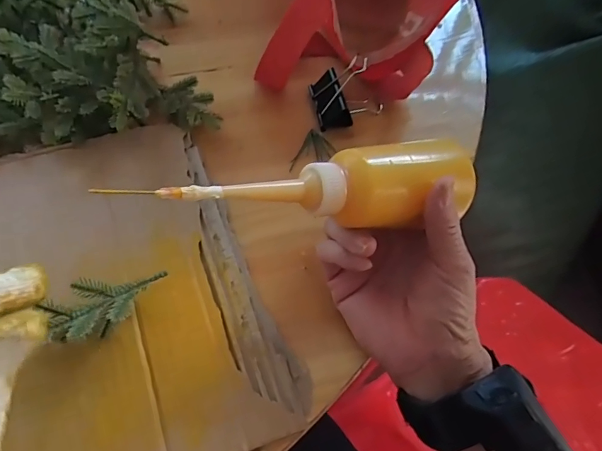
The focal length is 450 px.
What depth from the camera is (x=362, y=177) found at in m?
0.244

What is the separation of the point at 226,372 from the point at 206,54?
0.991 ft

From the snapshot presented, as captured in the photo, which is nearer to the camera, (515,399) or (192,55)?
(515,399)

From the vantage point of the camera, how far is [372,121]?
0.395 m

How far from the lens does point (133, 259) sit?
303 mm

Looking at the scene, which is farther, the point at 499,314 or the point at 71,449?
the point at 499,314

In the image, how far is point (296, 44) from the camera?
1.129ft

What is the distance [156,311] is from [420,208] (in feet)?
0.583

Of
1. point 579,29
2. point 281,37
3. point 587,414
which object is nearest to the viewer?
point 281,37

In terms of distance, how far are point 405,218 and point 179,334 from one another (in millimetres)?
159

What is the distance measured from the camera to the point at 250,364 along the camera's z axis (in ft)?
0.920

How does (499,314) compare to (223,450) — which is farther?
(499,314)

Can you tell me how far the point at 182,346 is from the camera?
0.281 metres

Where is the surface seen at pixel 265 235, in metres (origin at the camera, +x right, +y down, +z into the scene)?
(-0.027, 0.008, 0.332)

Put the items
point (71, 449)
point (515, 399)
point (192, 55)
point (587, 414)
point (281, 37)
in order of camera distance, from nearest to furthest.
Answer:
point (515, 399) → point (71, 449) → point (281, 37) → point (192, 55) → point (587, 414)

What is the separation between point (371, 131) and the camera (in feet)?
1.289

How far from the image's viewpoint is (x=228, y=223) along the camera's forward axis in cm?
33.2

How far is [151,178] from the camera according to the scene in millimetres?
336

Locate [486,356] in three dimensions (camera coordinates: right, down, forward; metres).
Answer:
(0.112, 0.079, 0.278)

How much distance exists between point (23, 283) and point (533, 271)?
117.8cm

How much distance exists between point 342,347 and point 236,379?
0.071 metres

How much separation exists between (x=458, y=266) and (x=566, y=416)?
0.455 metres

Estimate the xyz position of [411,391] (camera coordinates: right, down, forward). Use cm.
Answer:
(6.7, 10.3, 28.0)
